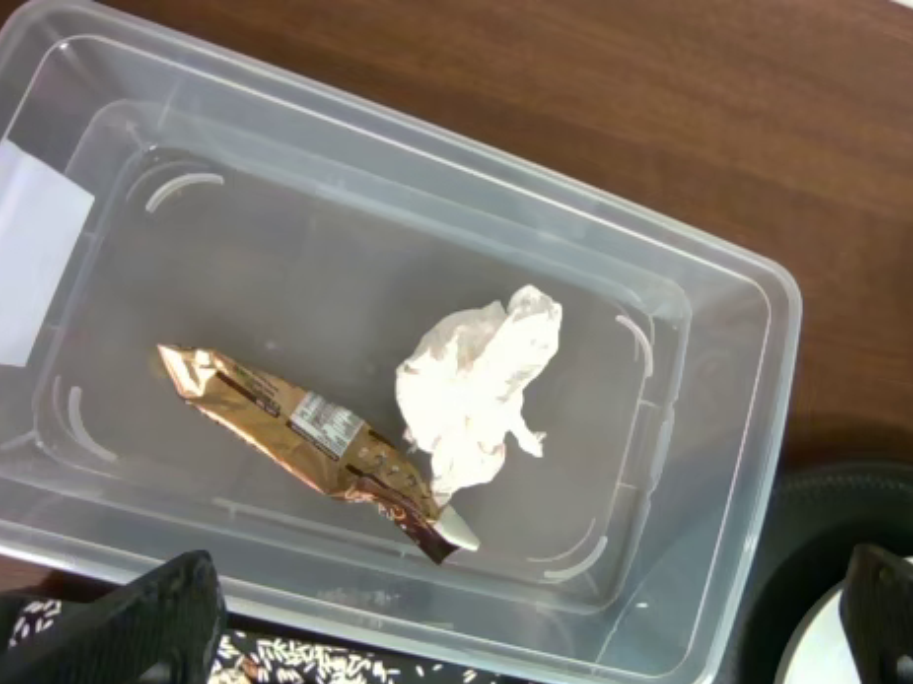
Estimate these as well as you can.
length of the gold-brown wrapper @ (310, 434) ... 139 millimeters.
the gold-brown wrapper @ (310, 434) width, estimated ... 38 millimeters.
